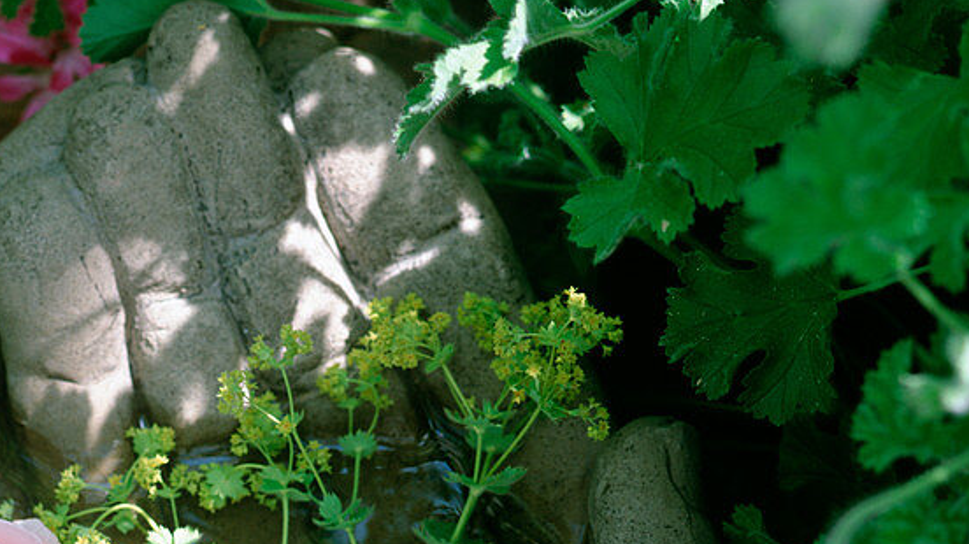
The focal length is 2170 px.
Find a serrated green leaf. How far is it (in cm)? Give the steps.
Position in the image: (696, 97)
Opposite edges: (585, 64), (794, 125)
Span in the image = √((794 − 585)² + (125 − 64)²) = 218 px
Real span ≈ 5.1 cm
Distance = focal length × real span / span in the image = 2170 × 5.1 / 218 = 50.8 cm
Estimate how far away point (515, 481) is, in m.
0.590
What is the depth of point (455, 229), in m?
0.591
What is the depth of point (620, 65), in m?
0.519
